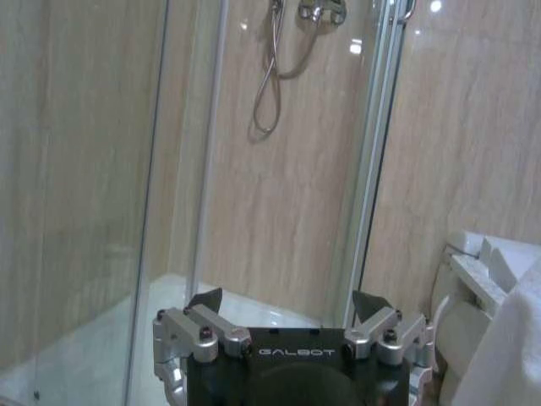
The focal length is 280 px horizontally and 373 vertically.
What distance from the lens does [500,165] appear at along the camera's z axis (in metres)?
1.197

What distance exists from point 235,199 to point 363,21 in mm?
843

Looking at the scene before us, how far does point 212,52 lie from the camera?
589 mm

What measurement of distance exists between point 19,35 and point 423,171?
137.6 cm

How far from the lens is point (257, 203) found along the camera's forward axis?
1325mm

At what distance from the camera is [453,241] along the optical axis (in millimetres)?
1147

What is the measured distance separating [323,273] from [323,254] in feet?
0.226

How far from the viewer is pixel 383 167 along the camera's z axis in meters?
1.231

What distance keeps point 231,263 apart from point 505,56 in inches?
54.58

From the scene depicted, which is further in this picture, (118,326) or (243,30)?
(243,30)

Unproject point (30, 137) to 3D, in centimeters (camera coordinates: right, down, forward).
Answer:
(-57.4, -11.5, 63.8)

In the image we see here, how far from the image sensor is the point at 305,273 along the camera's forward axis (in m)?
1.308

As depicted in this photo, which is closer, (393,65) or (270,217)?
(393,65)

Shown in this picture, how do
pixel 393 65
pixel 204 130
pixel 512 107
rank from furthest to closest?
pixel 512 107 > pixel 393 65 > pixel 204 130

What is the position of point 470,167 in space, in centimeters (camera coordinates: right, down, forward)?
(84.6, -11.8, 121.1)

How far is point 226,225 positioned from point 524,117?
4.442 ft

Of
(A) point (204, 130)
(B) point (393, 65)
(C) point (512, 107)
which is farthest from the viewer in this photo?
(C) point (512, 107)

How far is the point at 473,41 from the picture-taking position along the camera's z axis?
1.193 meters

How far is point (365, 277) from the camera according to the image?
4.218 ft

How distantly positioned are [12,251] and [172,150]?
0.413 metres

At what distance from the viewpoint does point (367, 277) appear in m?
1.283

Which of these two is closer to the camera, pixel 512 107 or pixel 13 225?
pixel 13 225

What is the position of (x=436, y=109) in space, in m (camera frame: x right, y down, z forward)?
(0.703, -0.311, 1.218)
